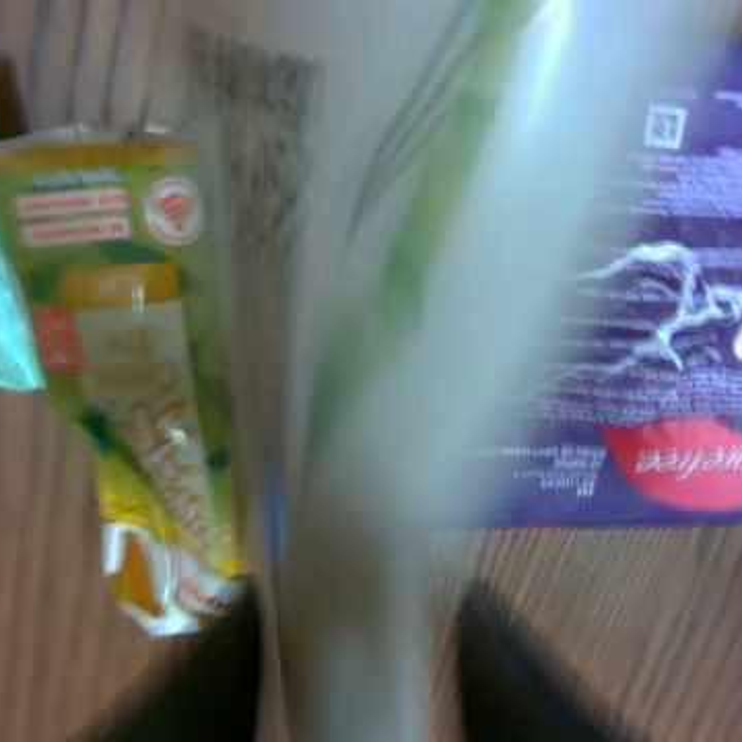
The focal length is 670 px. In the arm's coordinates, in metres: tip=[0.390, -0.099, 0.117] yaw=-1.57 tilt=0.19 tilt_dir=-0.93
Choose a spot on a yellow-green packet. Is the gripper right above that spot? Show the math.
Yellow-green packet: at (126, 372)
Where the gripper would land: (299, 363)
Gap right in the image: about -0.042 m
Gap up in the image: about 0.014 m
Image right, in the arm's axes = (cos(yaw), sin(yaw)) = (cos(-1.57), sin(-1.57)) = (0.001, -1.000)
Image up, in the arm's axes = (-sin(yaw), cos(yaw)) = (1.000, 0.001)
Move = gap right * image right + gap up * image up = -0.042 * (0.001, -1.000) + 0.014 * (1.000, 0.001) = (0.014, 0.042) m
Target = tip + move = (0.390, -0.099) + (0.014, 0.042) = (0.404, -0.057) m
Length of the move = sqrt(0.014^2 + 0.042^2) = 0.044 m
Lined up (within 0.02 m)? 0.044 >= 0.02, so no
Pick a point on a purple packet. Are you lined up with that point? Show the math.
Purple packet: at (734, 271)
Where the gripper would land: (299, 363)
Gap right in the image: about 0.101 m
Gap up in the image: about 0.036 m
Image right, in the arm's axes = (cos(yaw), sin(yaw)) = (cos(-1.57), sin(-1.57)) = (0.001, -1.000)
Image up, in the arm's axes = (-sin(yaw), cos(yaw)) = (1.000, 0.001)
Move = gap right * image right + gap up * image up = 0.101 * (0.001, -1.000) + 0.036 * (1.000, 0.001) = (0.036, -0.101) m
Target = tip + move = (0.390, -0.099) + (0.036, -0.101) = (0.426, -0.200) m
Length of the move = sqrt(0.036^2 + (-0.101)^2) = 0.107 m
Lined up (within 0.02 m)? 0.107 >= 0.02, so no
